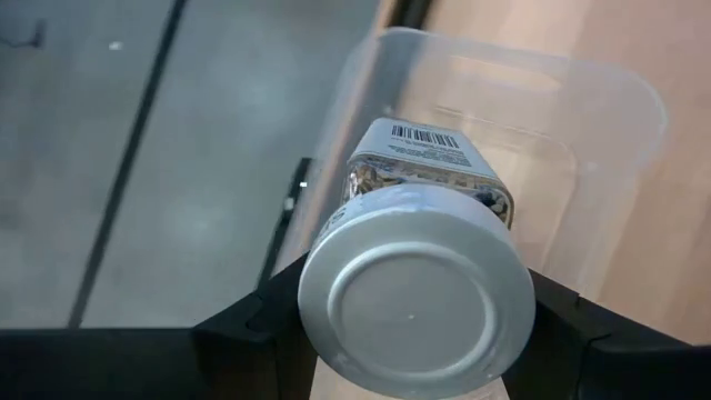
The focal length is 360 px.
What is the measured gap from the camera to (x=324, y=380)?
0.825ft

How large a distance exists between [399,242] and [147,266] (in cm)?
152.6

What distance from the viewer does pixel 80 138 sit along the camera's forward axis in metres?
1.502

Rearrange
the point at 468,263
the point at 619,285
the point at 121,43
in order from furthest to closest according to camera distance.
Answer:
the point at 121,43, the point at 619,285, the point at 468,263

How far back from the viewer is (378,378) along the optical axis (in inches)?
2.81

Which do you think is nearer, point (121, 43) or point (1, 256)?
point (121, 43)

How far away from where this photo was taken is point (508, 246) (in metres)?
0.063

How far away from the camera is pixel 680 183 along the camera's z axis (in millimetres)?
199

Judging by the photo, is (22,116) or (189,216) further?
(22,116)

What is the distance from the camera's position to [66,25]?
1.587 m

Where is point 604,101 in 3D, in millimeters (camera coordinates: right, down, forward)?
(147, -61, 213)

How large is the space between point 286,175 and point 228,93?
39.1 cm

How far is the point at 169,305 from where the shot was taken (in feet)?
4.255

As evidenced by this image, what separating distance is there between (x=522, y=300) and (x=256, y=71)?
4.466 ft

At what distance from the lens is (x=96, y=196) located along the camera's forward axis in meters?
1.446

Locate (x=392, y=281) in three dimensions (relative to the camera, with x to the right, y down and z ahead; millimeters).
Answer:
(6, 14, 64)

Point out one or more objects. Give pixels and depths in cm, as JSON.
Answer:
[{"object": "white-capped greyish spice jar", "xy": [413, 279], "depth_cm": 6.4}]

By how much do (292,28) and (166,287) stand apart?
103.3cm
